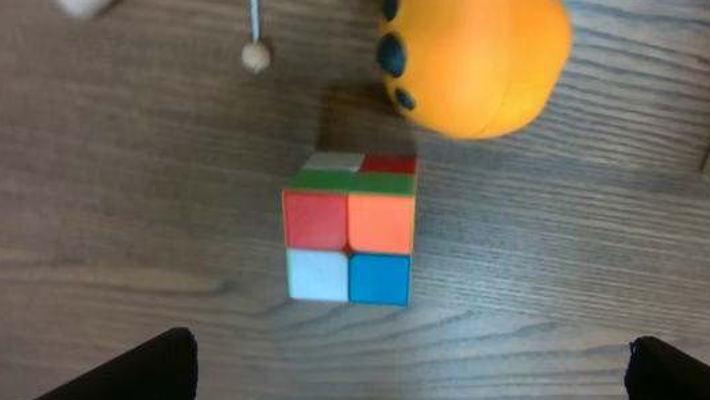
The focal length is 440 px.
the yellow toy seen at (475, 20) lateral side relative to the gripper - Right
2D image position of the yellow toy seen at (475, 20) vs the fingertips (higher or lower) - Higher
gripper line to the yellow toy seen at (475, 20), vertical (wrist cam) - 6.2 centimeters up
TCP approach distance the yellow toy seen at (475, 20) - 6.5 centimeters
